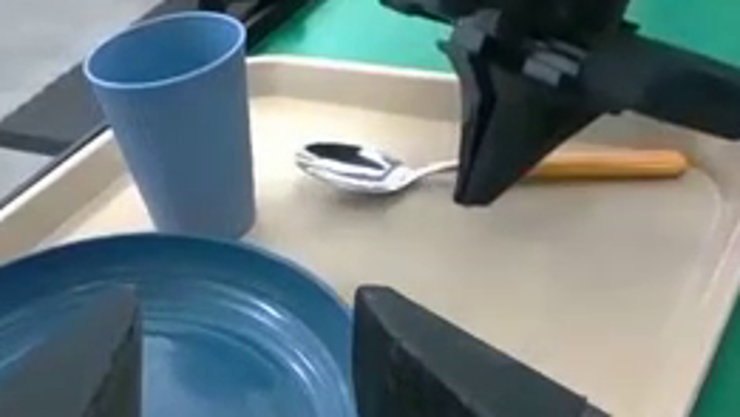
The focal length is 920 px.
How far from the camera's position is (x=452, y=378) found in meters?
0.083

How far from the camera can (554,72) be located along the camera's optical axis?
16.63 inches

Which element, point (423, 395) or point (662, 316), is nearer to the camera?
point (423, 395)

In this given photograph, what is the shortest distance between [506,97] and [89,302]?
0.219 metres

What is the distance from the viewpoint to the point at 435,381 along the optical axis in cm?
8.3

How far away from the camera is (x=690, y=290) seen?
1.421 ft

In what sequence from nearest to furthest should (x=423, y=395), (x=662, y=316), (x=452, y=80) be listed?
(x=423, y=395) < (x=662, y=316) < (x=452, y=80)

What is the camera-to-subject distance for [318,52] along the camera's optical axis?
2.222 feet

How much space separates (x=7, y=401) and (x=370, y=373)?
4.2 cm

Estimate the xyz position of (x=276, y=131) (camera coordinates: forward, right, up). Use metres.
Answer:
(0.581, -0.060, 0.048)

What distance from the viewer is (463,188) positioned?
1.541 feet

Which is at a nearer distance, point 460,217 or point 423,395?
point 423,395

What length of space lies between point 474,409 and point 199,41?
16.24 inches

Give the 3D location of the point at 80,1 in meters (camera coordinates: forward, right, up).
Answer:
(3.210, -1.051, 0.760)

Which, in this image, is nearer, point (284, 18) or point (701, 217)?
point (701, 217)

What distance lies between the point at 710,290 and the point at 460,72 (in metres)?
0.143

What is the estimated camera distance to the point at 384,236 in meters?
0.484

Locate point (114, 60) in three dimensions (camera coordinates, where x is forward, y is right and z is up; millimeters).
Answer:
(455, -130, 76)

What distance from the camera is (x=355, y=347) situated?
0.107 metres

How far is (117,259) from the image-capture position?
43.3 cm

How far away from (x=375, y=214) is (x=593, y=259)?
0.110m

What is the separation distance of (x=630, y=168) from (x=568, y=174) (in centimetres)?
3.0

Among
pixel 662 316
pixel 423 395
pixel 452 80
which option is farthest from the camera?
pixel 452 80
